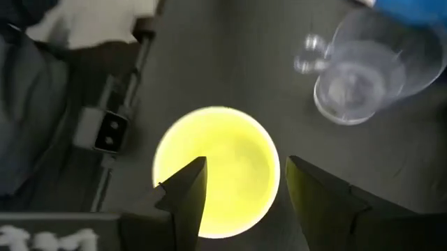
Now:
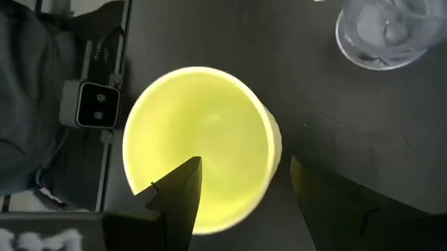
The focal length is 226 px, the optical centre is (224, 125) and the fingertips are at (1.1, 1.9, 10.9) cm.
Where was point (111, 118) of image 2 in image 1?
[118, 145]
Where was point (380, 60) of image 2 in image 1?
[345, 116]
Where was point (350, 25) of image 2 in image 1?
[325, 89]
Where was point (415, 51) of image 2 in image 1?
[369, 113]
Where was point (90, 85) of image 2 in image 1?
[109, 113]
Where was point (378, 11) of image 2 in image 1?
[343, 82]
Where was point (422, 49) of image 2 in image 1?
[372, 112]
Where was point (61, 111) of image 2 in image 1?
[78, 134]
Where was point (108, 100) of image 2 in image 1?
[119, 128]
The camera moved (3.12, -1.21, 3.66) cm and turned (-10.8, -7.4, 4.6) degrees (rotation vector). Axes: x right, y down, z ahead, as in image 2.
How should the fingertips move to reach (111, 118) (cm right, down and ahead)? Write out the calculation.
In image 1: (118, 145)
Lens distortion: small
Without the rotation = (118, 145) rotated by (10.8, 7.4, -4.6) degrees = (152, 109)
Disparity in x = 152 − 111 = 41 px
Pixels from centre = 152 − 224 = -72 px
Depth = (focal length × move right − pixels from centre × move ahead) / disparity = (226 × 3.12 − (-72) × 3.66) / 41 = (705.12 − (-263.52)) / 41 = 968.64 / 41 = 23.6 cm
Right of the camera ≈ -12.0 cm
Down from the camera ≈ -0.7 cm
Offset = (right, down, depth) − fingertips = (-12.0, -0.7, 23.6) − (1.1, 1.9, 10.9) = (-13.1, -2.6, 12.7) cm
Between the fingers? no
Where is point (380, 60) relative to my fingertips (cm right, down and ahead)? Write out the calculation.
In image 1: (345, 116)
Lens distortion: small
Without the rotation = (345, 116) rotated by (10.8, 7.4, -4.6) degrees = (387, 58)
Disparity in x = 387 − 380 = 7 px, too small to triangulate
Estimated depth ≈ 16.4 cm
Right of the camera ≈ 11.5 cm
Down from the camera ≈ -4.8 cm
Offset = (right, down, depth) − fingertips = (11.5, -4.8, 16.4) − (1.1, 1.9, 10.9) = (10.4, -6.7, 5.5) cm
Between the fingers? no
